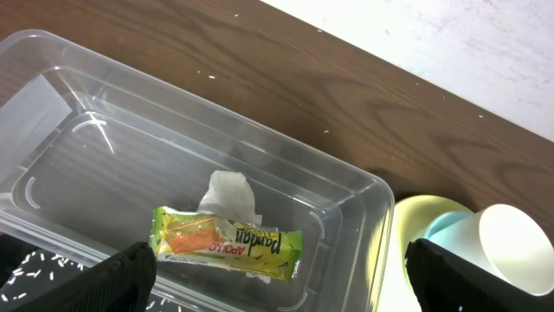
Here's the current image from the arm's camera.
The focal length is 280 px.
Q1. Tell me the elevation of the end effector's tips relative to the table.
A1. 198 mm

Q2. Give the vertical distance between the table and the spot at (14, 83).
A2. 72 mm

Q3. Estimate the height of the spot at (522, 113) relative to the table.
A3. 20 mm

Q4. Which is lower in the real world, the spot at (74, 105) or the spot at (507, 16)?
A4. The spot at (74, 105)

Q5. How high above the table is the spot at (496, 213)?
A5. 91 mm

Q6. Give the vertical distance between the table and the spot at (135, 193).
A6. 0 mm

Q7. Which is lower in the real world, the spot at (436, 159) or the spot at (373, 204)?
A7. The spot at (436, 159)

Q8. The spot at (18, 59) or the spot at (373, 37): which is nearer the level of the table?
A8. The spot at (373, 37)

